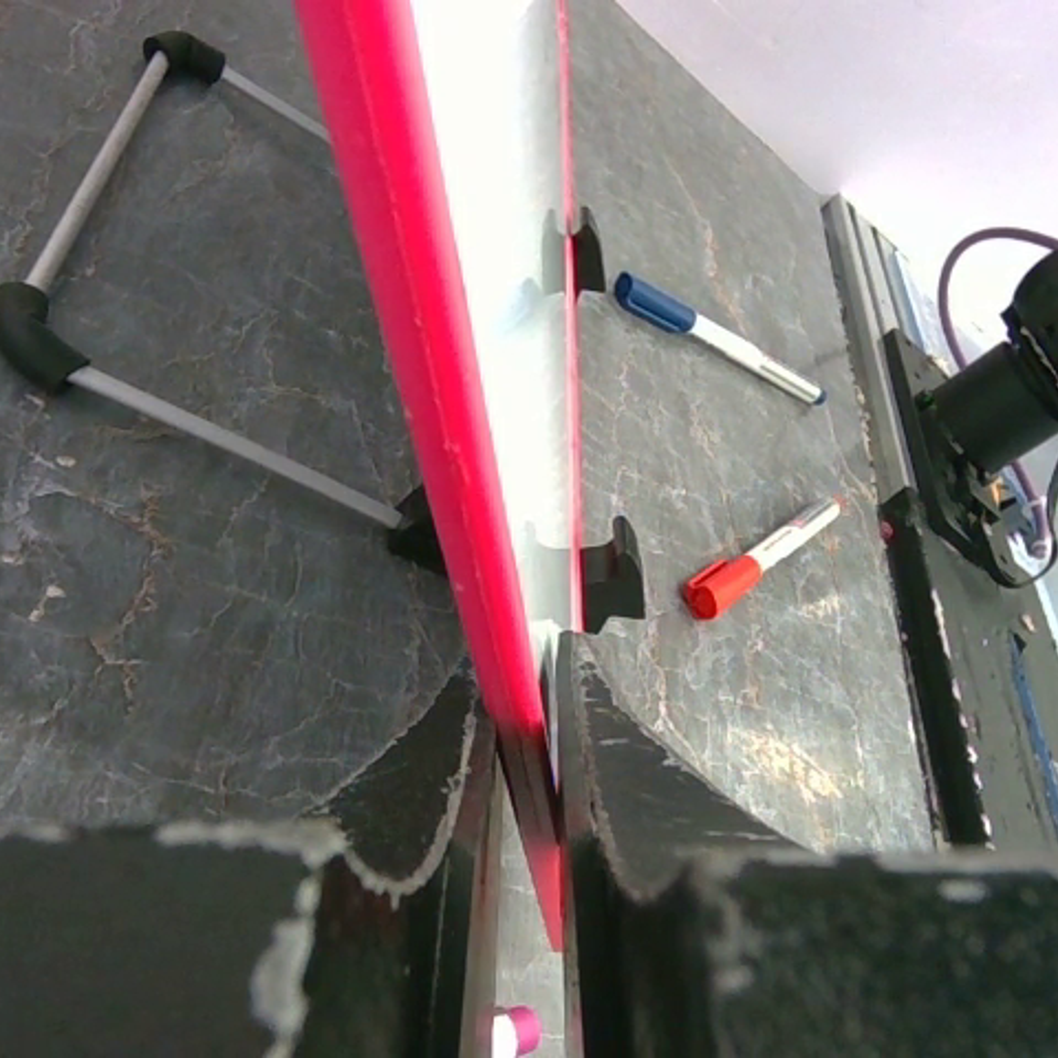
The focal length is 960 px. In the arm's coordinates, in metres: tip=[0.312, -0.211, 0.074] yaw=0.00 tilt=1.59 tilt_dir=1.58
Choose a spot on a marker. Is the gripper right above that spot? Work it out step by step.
Marker: pixel (642, 298)
Going straight down, the gripper lands at: (331, 815)
Offset right in the image ~ 0.106 m
Offset up in the image ~ 0.261 m
Image right, in the arm's axes = (cos(yaw), sin(yaw)) = (cos(0.00), sin(0.00)) = (1.000, 0.000)
Image up, in the arm's axes = (-sin(yaw), cos(yaw)) = (0.000, 1.000)
Move = offset right * image right + offset up * image up = 0.106 * (1.000, 0.000) + 0.261 * (0.000, 1.000) = (0.106, 0.261) m
New position = tip + move = (0.312, -0.211) + (0.106, 0.261) = (0.418, 0.050) m
Distance to move = sqrt(0.106**2 + 0.261**2) = 0.282 m
Lined up (within 0.02 m)? 0.282 >= 0.02, so no
